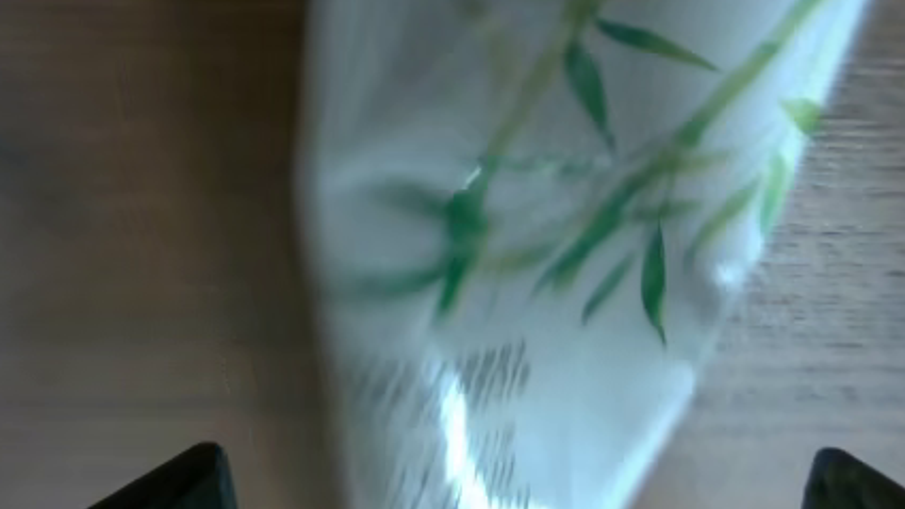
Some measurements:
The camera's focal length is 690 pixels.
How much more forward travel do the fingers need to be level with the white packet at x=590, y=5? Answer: 4.0 cm
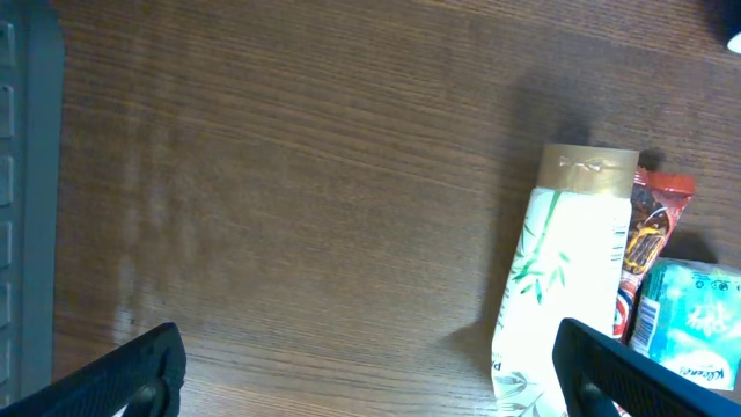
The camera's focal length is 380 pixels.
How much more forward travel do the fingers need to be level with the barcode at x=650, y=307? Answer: 10.9 cm
